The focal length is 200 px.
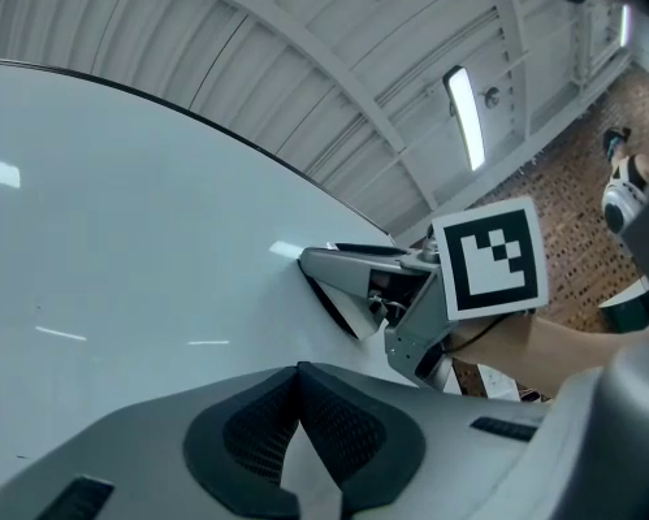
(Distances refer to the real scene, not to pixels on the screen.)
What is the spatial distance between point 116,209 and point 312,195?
294 mm

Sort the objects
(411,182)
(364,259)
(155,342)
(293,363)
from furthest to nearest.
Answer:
(411,182) > (364,259) > (293,363) > (155,342)

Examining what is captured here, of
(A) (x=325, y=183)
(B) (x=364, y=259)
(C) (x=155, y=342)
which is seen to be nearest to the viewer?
(C) (x=155, y=342)

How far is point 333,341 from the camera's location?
0.603ft

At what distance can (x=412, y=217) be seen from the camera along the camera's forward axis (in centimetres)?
259.0

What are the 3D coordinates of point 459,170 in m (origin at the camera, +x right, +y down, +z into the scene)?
(1.609, -1.046, 2.044)

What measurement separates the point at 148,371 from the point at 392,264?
169 mm

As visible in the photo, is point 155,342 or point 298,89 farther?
point 298,89

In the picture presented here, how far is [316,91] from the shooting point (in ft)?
3.653

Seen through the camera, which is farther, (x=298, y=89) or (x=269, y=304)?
(x=298, y=89)

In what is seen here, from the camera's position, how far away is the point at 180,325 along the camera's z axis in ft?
0.294

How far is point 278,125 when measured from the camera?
124.0cm

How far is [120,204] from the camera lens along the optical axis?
9.0 cm

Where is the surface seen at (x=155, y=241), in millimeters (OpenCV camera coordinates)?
(-110, -14, 101)

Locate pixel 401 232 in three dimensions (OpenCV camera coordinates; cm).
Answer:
(107.8, -39.4, 271.9)

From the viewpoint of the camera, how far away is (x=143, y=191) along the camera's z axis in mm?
108

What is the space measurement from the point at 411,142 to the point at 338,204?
175.4 centimetres

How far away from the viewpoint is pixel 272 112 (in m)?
1.146

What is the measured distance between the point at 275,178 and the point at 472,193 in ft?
8.950

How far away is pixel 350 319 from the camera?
202mm

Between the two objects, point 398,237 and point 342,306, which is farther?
point 398,237

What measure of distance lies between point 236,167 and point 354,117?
153.8cm

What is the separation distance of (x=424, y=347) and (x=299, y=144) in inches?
64.02
